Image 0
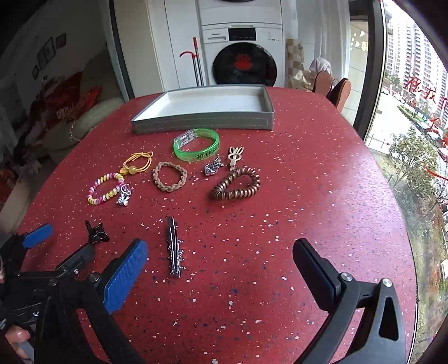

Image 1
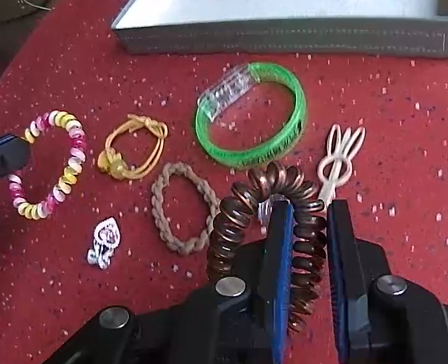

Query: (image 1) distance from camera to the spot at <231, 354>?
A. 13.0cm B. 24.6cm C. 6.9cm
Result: C.
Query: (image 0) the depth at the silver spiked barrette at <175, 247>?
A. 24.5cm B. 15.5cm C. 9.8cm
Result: B.
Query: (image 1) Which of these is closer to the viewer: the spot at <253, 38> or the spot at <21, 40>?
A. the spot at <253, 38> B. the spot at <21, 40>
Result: A.
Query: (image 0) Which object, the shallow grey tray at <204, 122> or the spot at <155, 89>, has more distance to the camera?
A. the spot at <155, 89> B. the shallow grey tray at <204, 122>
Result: A.
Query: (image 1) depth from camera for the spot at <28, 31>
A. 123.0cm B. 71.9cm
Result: A.
